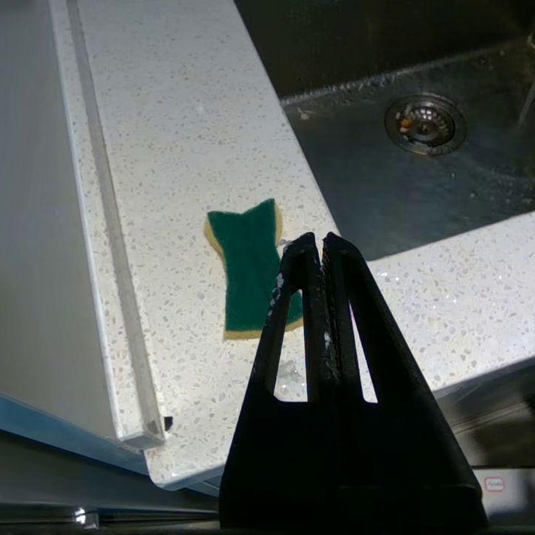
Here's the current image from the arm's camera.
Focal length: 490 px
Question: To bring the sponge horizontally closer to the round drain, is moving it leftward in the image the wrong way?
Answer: yes

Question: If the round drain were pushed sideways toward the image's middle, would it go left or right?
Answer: left

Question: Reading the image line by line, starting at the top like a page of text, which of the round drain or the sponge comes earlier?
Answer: the round drain

